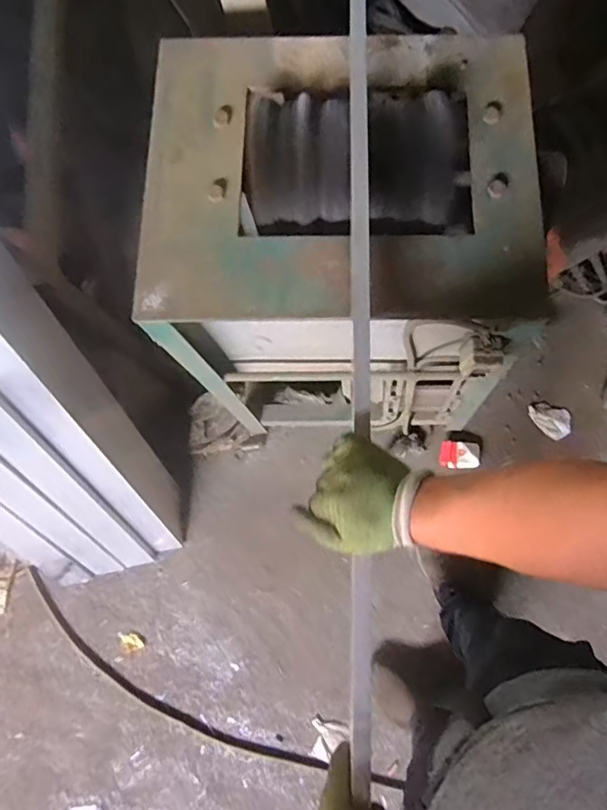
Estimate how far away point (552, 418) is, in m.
1.49
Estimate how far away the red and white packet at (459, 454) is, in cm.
147.0
